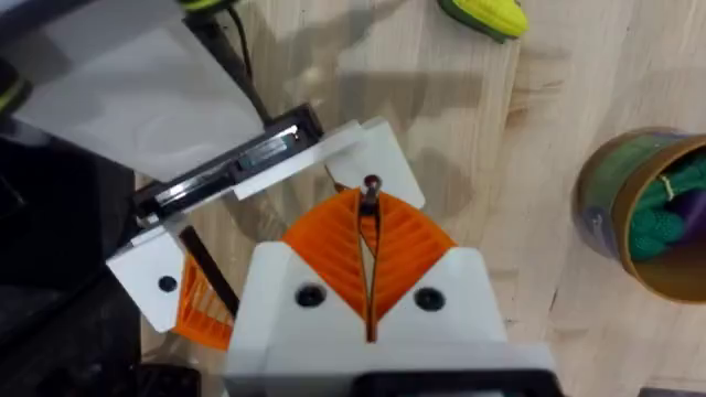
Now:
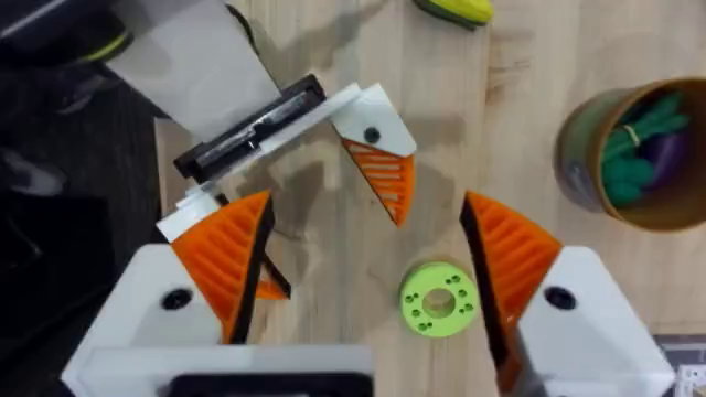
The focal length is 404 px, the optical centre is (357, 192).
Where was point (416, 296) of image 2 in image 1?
hidden
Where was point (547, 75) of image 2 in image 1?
[579, 103]
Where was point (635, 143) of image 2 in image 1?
[670, 197]
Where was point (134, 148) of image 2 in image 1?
hidden
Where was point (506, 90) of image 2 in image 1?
[530, 115]
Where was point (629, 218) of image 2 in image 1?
[649, 279]
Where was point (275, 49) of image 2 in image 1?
[274, 39]
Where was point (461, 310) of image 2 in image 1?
hidden
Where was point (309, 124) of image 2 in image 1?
[295, 167]
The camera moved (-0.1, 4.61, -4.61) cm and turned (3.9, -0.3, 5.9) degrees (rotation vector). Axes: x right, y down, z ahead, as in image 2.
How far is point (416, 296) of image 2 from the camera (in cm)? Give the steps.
In image 1: hidden, so can't triangulate
Estimated depth ≈ 46.2 cm
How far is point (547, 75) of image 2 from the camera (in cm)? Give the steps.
In image 1: (579, 103)
Lens distortion: small
Without the rotation = (579, 103) rotated by (-3.9, 0.3, -5.9) degrees = (570, 109)
Disparity in y = 109 - 75 = 34 px
Pixels from centre = 109 - 192 = -83 px
Depth = (focal length · move down - pixels from centre · move ahead) / disparity = (404 · 4.61 - (-83) · (-4.61)) / 34 = (1862.44 - 382.63) / 34 = 1479.81 / 34 = 43.5 cm
